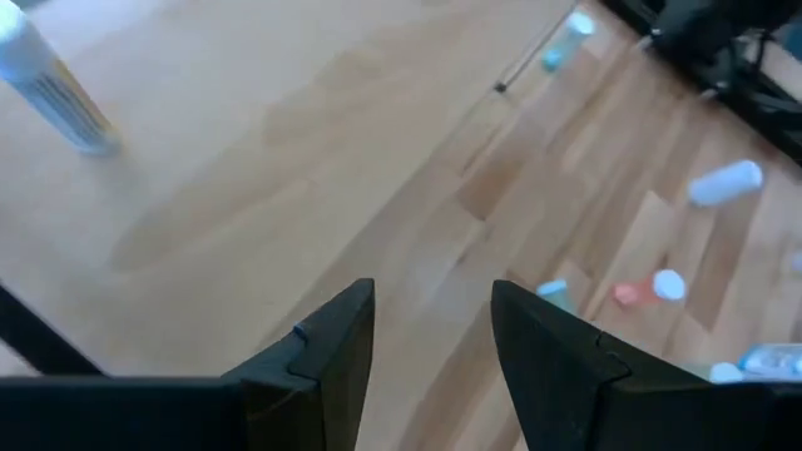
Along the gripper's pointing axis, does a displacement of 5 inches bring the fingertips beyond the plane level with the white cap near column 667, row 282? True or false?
false
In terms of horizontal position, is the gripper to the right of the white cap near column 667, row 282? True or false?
false
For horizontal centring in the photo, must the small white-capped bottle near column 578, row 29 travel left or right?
left
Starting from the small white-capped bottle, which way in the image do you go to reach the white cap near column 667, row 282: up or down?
down
